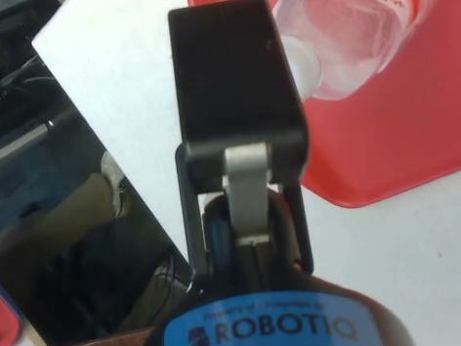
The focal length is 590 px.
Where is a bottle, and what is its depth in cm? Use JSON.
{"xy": [347, 15], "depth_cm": 30.1}
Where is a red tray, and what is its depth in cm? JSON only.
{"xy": [386, 141], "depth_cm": 50.5}
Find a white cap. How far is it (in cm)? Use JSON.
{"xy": [306, 64], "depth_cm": 27.2}
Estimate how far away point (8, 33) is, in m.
1.514
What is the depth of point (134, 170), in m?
0.705
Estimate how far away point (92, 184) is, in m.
1.834
